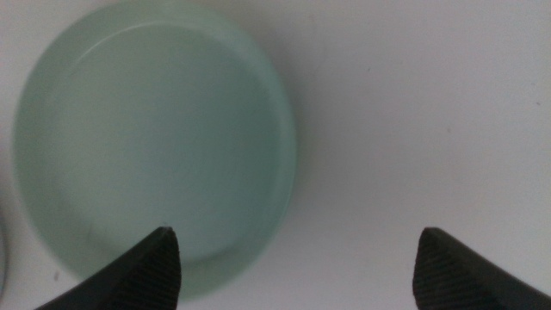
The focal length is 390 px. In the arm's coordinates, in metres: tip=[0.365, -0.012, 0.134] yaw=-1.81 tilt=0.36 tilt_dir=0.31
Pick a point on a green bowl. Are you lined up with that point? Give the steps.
Green bowl: pixel (156, 143)
Spot straight below the gripper: (326, 193)
Gap right in the picture ≈ -0.116 m
Gap up in the picture ≈ 0.030 m
Picture right, in the arm's axes = (cos(yaw), sin(yaw)) = (cos(-1.81), sin(-1.81)) = (-0.237, -0.972)
Picture up, in the arm's axes = (-sin(yaw), cos(yaw)) = (0.972, -0.237)
Move = gap right * picture right + gap up * picture up = -0.116 * (-0.237, -0.972) + 0.030 * (0.972, -0.237) = (0.057, 0.106) m
Target = tip + move = (0.365, -0.012) + (0.057, 0.106) = (0.422, 0.094) m
Distance to move = sqrt(0.057^2 + 0.106^2) = 0.120 m
Lined up (within 0.02 m)? 0.120 >= 0.02, so no
